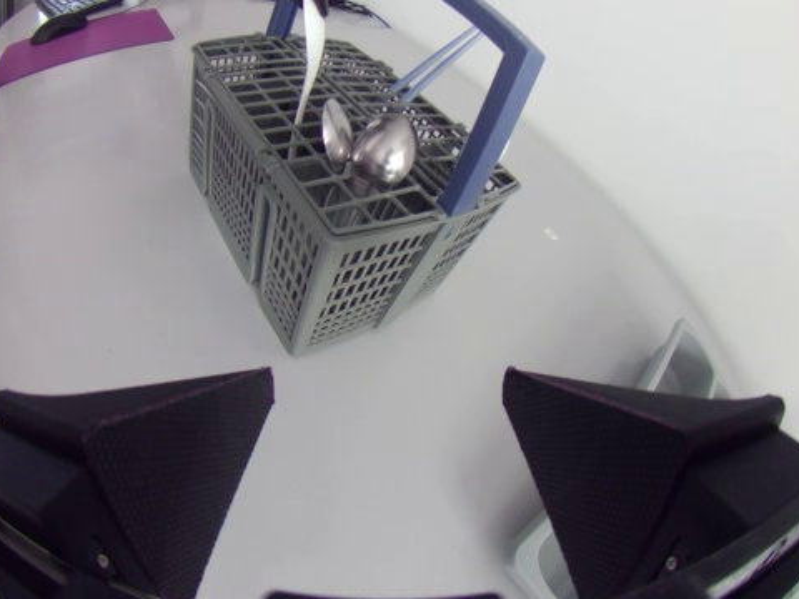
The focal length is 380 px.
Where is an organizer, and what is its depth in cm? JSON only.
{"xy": [343, 255], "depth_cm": 16.9}
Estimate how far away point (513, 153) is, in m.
0.55
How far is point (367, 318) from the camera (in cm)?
24.4
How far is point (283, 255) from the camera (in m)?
0.19
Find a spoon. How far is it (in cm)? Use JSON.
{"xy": [387, 143], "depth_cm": 16.9}
